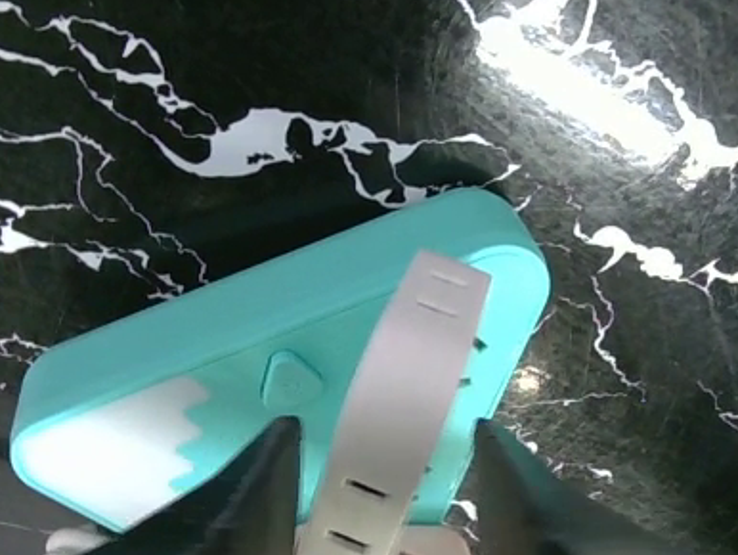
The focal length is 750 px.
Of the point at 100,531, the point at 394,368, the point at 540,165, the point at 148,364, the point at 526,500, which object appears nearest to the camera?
the point at 526,500

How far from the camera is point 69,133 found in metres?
0.191

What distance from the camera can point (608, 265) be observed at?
206 millimetres

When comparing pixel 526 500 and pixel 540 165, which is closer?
pixel 526 500

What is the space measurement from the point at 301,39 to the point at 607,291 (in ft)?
0.348

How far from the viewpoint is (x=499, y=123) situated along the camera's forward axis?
188mm

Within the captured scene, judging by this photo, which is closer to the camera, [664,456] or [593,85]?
[593,85]

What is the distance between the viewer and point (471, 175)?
19.5 cm

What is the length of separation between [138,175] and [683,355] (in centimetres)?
16.2

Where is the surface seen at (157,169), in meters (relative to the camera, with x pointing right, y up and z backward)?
(-0.054, 0.027, -0.196)

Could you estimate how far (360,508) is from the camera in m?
0.125

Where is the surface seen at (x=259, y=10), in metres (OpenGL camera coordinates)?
(-0.025, 0.061, -0.177)

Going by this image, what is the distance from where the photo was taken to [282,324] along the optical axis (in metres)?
0.169

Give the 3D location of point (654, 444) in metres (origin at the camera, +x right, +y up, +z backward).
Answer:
(0.093, -0.054, -0.236)

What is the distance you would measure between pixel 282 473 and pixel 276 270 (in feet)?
0.233

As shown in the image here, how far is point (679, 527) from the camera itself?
0.830ft

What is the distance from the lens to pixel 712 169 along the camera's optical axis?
19.2 cm

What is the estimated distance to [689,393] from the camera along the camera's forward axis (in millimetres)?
226

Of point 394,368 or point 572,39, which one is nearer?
point 394,368

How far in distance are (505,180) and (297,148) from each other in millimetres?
54

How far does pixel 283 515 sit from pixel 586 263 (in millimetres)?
123

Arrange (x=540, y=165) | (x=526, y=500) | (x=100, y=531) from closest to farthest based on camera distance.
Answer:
1. (x=526, y=500)
2. (x=540, y=165)
3. (x=100, y=531)
